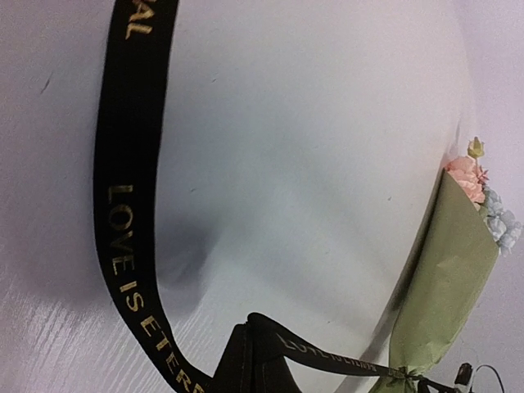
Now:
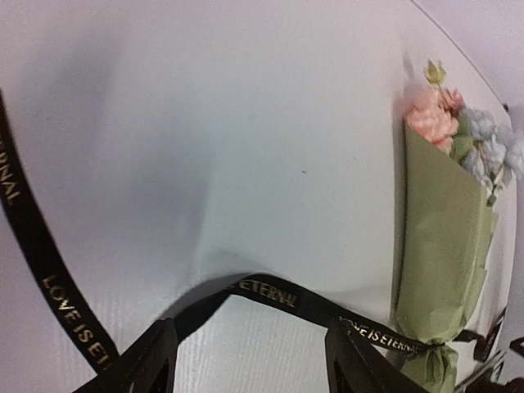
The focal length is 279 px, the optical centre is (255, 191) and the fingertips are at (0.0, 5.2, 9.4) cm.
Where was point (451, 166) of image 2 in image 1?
[480, 224]
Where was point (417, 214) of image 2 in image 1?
[436, 256]
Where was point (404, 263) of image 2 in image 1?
[410, 291]
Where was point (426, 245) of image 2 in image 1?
[442, 283]
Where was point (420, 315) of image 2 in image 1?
[417, 344]
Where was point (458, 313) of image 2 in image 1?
[443, 349]
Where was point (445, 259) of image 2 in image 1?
[450, 302]
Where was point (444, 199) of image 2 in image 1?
[468, 249]
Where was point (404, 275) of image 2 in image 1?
[407, 301]
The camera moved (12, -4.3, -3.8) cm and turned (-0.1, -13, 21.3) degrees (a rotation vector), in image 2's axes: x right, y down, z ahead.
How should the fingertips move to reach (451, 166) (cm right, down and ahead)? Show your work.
Match in image 1: (480, 224)
Lens distortion: too large to triangulate
Depth by eye ~ 22.8 cm
Right of the camera ~ 19.4 cm
Down from the camera ~ -2.5 cm
Offset = (right, down, depth) - fingertips = (19.4, -2.5, 22.8) - (0.0, 5.2, 9.4) = (19.4, -7.7, 13.4) cm
Between the fingers? no
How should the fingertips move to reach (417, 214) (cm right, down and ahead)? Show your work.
Match in image 1: (436, 256)
Lens distortion: too large to triangulate
Depth by eye ~ 25.7 cm
Right of the camera ~ 16.9 cm
Down from the camera ~ 2.4 cm
Offset = (right, down, depth) - fingertips = (16.9, 2.4, 25.7) - (0.0, 5.2, 9.4) = (16.9, -2.8, 16.3) cm
Between the fingers? no
